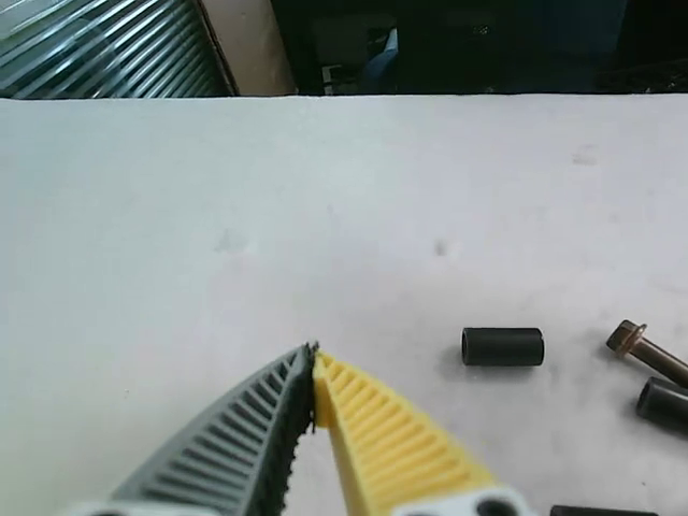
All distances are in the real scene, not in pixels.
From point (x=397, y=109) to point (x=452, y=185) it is 11.7 cm.
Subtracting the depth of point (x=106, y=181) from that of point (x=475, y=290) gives -13.8 cm.
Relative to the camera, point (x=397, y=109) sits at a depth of 42.6 cm.
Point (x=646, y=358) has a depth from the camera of 22.5 cm.
